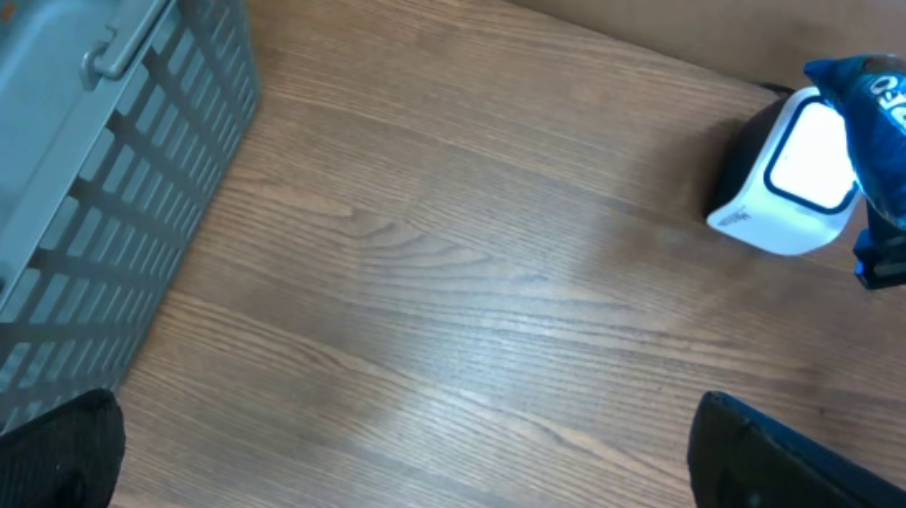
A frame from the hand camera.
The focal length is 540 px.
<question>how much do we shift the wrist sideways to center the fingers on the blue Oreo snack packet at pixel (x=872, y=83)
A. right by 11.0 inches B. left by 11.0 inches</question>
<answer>A.</answer>
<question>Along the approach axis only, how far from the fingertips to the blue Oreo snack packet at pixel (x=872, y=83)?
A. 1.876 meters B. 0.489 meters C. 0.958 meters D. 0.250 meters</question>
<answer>D.</answer>
